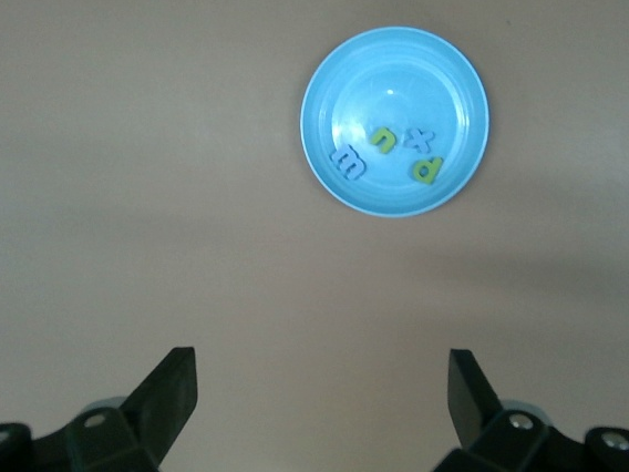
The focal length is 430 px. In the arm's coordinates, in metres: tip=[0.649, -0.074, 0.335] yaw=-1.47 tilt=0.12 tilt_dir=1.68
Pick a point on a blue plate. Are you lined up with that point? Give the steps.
Blue plate: at (395, 105)
Spot straight below the gripper: (375, 238)
Gap right in the picture ≈ 0.024 m
Gap up in the picture ≈ 0.149 m
Picture right, in the arm's axes = (cos(yaw), sin(yaw)) = (cos(-1.47), sin(-1.47)) = (0.101, -0.995)
Picture up, in the arm's axes = (-sin(yaw), cos(yaw)) = (0.995, 0.101)
Move = gap right × picture right + gap up × picture up = 0.024 × (0.101, -0.995) + 0.149 × (0.995, 0.101) = (0.151, -0.009) m
Goal = tip + move = (0.649, -0.074) + (0.151, -0.009) = (0.800, -0.083) m
Length of the move = √(0.151² + (-0.009)²) = 0.151 m
Lined up (within 0.02 m)? 0.151 ≥ 0.02, so no
